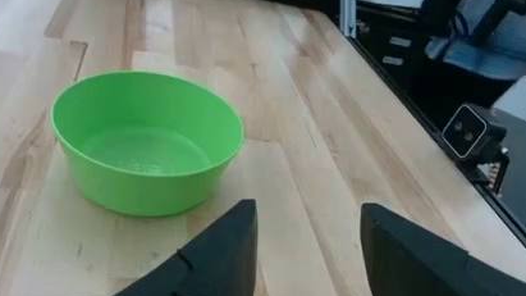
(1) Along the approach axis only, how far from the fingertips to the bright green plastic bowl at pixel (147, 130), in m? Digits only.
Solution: 0.204
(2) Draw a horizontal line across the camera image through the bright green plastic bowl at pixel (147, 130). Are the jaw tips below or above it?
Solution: below
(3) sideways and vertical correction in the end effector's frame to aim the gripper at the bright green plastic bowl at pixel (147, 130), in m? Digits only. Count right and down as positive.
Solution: (-0.106, 0.040)
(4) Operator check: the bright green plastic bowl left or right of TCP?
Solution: left
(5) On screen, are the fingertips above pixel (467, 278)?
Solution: yes
